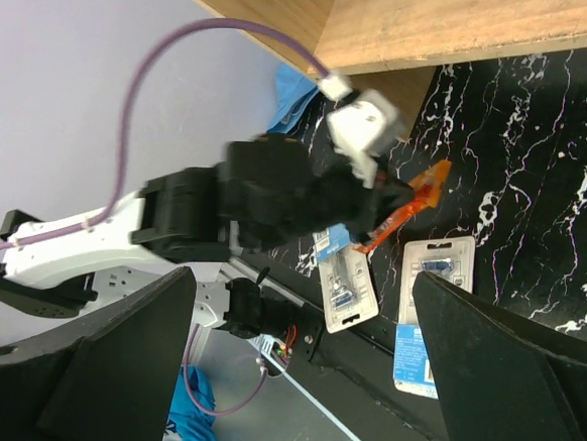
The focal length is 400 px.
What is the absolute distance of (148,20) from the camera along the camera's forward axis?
0.778 m

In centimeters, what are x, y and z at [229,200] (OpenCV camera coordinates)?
(-5.0, -1.6, 31.1)

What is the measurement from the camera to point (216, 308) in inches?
23.14

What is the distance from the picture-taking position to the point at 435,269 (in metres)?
0.503

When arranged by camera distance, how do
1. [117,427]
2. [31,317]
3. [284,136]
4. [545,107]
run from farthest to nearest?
1. [31,317]
2. [545,107]
3. [284,136]
4. [117,427]

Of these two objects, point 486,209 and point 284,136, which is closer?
point 284,136

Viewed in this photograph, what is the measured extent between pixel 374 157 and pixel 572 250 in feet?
0.785

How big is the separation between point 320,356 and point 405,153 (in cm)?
34.9

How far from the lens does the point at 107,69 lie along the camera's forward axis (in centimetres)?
76.0

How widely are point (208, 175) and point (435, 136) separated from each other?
38.0 cm

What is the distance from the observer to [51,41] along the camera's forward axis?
2.321 ft

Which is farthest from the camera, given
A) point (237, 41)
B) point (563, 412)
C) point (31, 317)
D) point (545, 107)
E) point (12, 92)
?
point (237, 41)

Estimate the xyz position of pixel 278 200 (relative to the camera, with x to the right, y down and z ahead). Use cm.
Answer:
(-1.1, -1.5, 29.6)

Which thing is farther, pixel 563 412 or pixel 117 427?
pixel 117 427

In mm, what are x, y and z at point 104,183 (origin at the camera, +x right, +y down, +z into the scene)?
(-379, -75, 800)

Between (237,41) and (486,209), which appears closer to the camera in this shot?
(486,209)

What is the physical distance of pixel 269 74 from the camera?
935mm

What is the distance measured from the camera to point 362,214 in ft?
1.222

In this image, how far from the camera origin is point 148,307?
108 mm

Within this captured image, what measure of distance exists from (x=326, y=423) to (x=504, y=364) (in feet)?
1.870

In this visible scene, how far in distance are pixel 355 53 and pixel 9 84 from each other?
2.024 feet

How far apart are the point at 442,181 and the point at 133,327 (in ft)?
1.389

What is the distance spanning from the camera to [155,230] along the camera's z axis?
1.111ft
